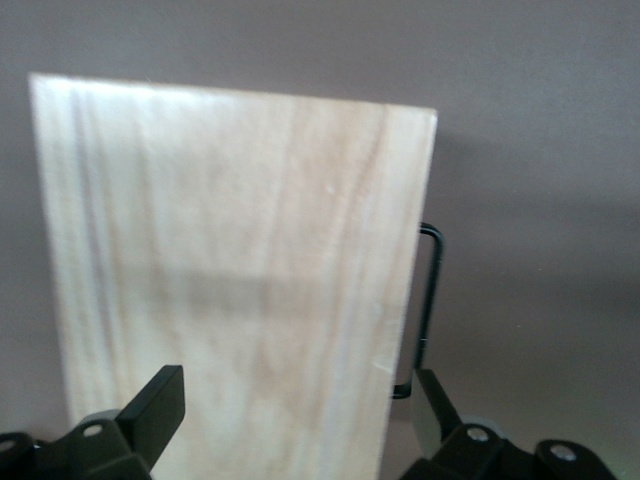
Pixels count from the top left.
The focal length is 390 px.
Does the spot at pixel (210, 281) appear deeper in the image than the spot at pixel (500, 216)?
no
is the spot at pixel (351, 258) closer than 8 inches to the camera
no
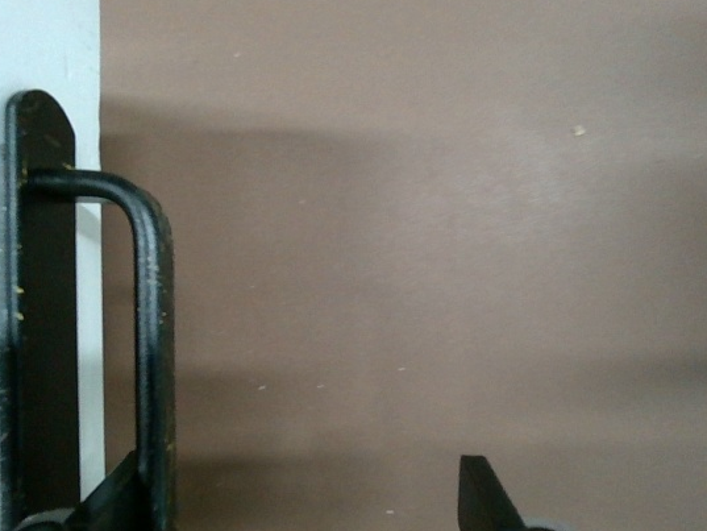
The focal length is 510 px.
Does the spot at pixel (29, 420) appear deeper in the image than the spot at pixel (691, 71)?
no
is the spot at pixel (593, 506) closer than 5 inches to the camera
no
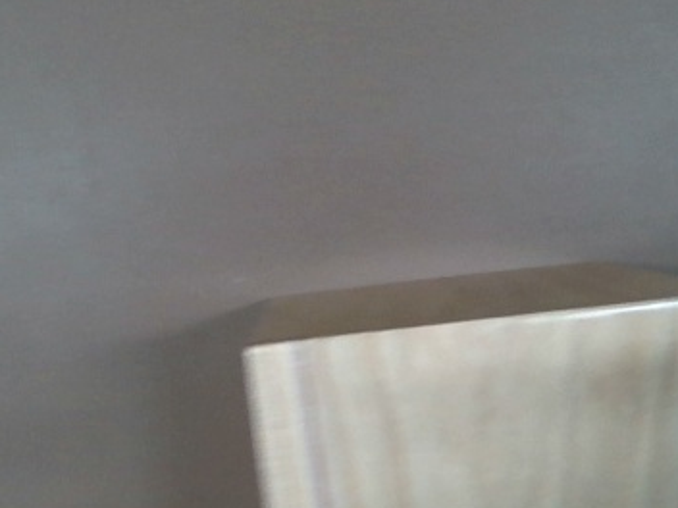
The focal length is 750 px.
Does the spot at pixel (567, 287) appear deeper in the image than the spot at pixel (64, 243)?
no
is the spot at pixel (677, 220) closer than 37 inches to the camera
yes
